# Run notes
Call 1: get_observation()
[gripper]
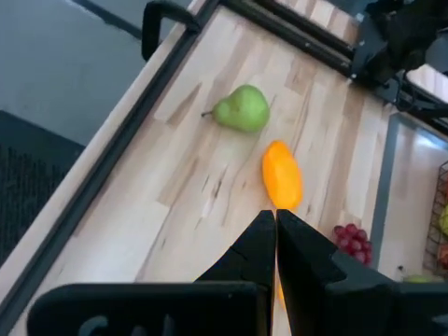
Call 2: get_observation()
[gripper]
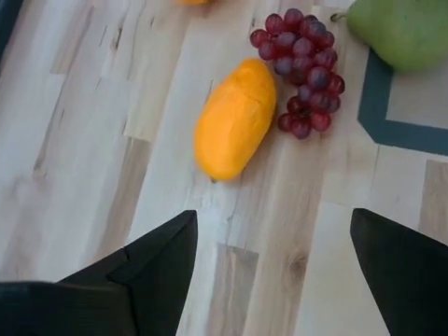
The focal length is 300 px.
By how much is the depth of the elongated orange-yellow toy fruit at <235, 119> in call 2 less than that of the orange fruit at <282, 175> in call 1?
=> 202 millimetres
